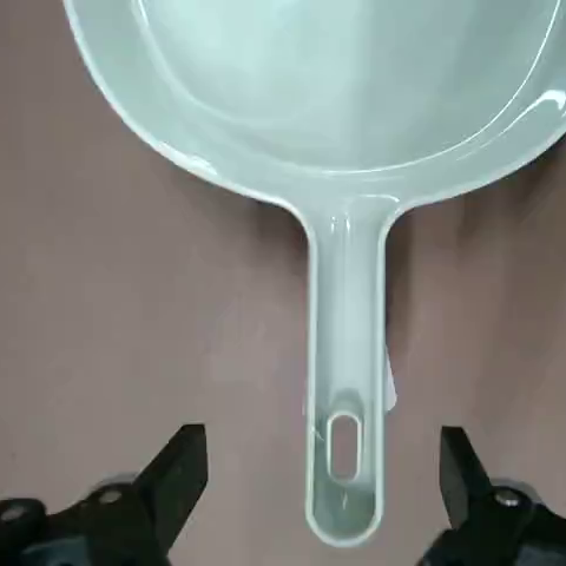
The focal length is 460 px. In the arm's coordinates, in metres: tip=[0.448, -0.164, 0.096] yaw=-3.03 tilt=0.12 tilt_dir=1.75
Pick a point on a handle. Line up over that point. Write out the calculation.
Handle: at (346, 235)
Where the gripper would land: (329, 402)
Offset right in the image ≈ 0.007 m
Offset up in the image ≈ 0.064 m
Image right, in the arm's axes = (cos(yaw), sin(yaw)) = (cos(-3.03), sin(-3.03)) = (-0.994, -0.111)
Image up, in the arm's axes = (-sin(yaw), cos(yaw)) = (0.111, -0.994)
Move = offset right · image right + offset up · image up = 0.007 · (-0.994, -0.111) + 0.064 · (0.111, -0.994) = (0.000, -0.064) m
Target = tip + move = (0.448, -0.164) + (0.000, -0.064) = (0.448, -0.228) m
Distance to move = √(0.000² + (-0.064)²) = 0.064 m
Lined up to begin with (within 0.02 m)? 0.064 ≥ 0.02, so no
